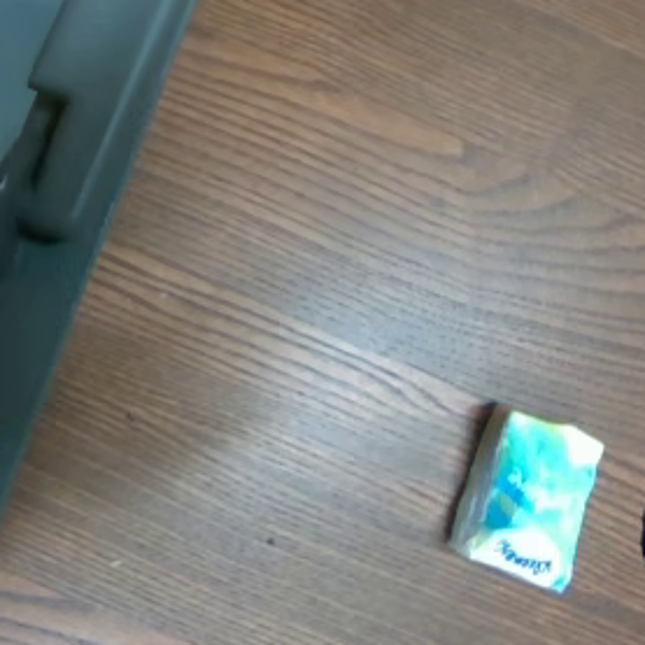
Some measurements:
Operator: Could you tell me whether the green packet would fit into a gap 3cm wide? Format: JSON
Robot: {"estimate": false}
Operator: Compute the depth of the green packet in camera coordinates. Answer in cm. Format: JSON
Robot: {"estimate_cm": 34.9}
